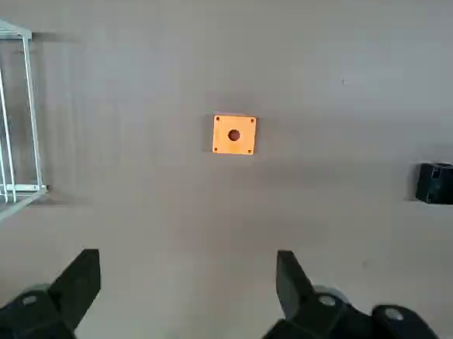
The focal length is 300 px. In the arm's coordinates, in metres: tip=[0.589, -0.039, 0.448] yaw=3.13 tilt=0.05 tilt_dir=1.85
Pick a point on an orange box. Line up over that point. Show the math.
Orange box: pixel (233, 130)
Spot straight below the gripper: (202, 143)
Error right in the image ≈ 0.058 m
Error up in the image ≈ 0.029 m
Image right, in the arm's axes = (cos(yaw), sin(yaw)) = (cos(3.13), sin(3.13)) = (-1.000, 0.012)
Image up, in the arm's axes = (-sin(yaw), cos(yaw)) = (-0.012, -1.000)
Move = error right × image right + error up × image up = 0.058 × (-1.000, 0.012) + 0.029 × (-0.012, -1.000) = (-0.058, -0.028) m
New position = tip + move = (0.589, -0.039) + (-0.058, -0.028) = (0.531, -0.067) m
Length of the move = √((-0.058)² + (-0.028)²) = 0.064 m
Lined up before the move (within 0.02 m)? 0.064 ≥ 0.02, so no
